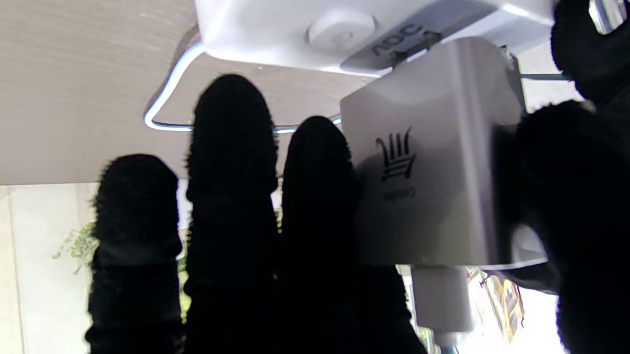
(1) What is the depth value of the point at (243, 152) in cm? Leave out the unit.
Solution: 7.1
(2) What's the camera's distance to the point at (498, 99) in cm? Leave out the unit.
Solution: 8.1
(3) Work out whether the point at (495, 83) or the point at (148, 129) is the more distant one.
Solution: point at (148, 129)
